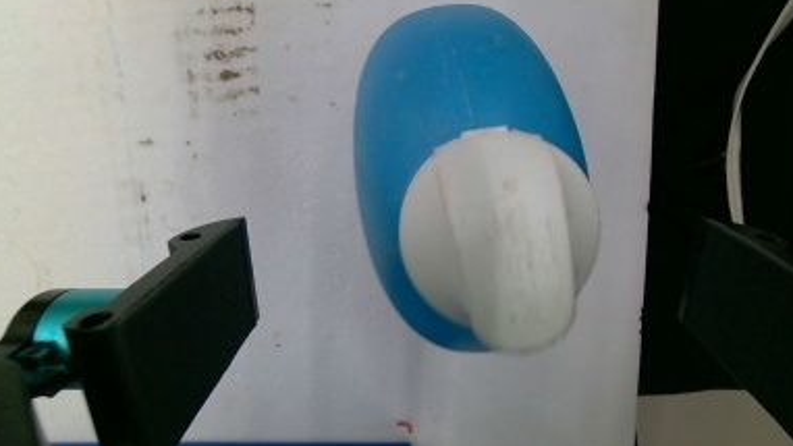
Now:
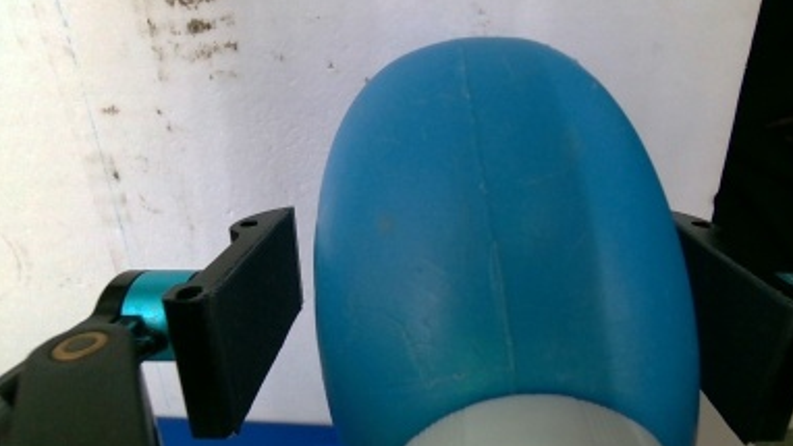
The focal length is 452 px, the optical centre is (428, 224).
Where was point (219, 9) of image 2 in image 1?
[246, 62]
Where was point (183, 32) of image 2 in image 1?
[216, 79]
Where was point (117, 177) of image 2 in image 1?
[144, 199]
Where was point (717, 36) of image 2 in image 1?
[629, 79]
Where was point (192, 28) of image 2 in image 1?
[223, 76]
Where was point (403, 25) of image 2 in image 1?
hidden
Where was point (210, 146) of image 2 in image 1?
[229, 171]
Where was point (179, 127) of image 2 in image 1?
[203, 155]
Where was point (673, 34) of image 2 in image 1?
[596, 78]
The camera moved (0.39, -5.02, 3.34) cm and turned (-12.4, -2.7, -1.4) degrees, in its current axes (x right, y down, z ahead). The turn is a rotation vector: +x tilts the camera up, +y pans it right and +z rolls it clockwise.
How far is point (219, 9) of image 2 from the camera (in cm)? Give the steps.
Match in image 1: (246, 62)
Lens distortion: small
Corrected for the turn = (246, 62) rotated by (12.4, 2.7, 1.4) degrees = (257, -60)
Disparity in y = -60 - 9 = -69 px
Pixels from centre = -60 - 224 = -284 px
Depth = (focal length * move down - pixels from centre * move ahead) / disparity = (452 * (-5.02) - (-284) * 3.34) / (-69) = (-2269.04 - (-948.56)) / (-69) = -1320.48 / (-69) = 19.1 cm
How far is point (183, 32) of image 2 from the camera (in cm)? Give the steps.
Match in image 1: (216, 79)
Lens distortion: small
Corrected for the turn = (216, 79) rotated by (12.4, 2.7, 1.4) degrees = (227, -40)
Disparity in y = -40 - 32 = -72 px
Pixels from centre = -40 - 224 = -264 px
Depth = (focal length * move down - pixels from centre * move ahead) / disparity = (452 * (-5.02) - (-264) * 3.34) / (-72) = (-2269.04 - (-881.76)) / (-72) = -1387.28 / (-72) = 19.3 cm
